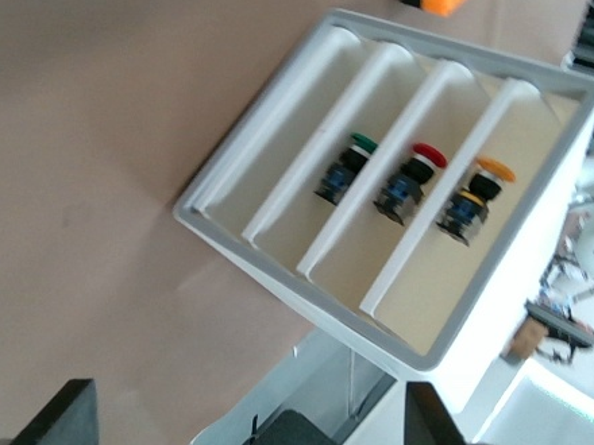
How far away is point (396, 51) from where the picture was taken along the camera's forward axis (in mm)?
532

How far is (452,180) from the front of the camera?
444 millimetres

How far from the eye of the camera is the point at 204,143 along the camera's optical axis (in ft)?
1.716

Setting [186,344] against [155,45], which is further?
[186,344]

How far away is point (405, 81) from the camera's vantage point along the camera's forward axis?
0.563 metres

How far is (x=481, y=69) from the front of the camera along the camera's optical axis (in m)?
0.490

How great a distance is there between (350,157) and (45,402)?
0.399 m

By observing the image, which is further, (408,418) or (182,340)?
(182,340)

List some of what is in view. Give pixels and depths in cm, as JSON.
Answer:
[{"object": "button", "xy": [473, 193], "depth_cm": 47.5}]

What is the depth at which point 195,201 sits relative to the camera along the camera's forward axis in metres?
0.521

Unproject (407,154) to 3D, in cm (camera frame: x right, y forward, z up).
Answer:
(10.9, 52.4, 6.8)

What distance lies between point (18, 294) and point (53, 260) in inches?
1.55

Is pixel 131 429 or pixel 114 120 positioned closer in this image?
pixel 114 120

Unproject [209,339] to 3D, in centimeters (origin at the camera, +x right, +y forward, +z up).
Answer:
(-11.7, 70.2, -15.6)

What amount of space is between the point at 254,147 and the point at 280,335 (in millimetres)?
411

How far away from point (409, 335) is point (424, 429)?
298mm

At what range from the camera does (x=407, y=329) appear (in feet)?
1.387

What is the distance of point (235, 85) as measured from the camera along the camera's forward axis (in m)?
0.518
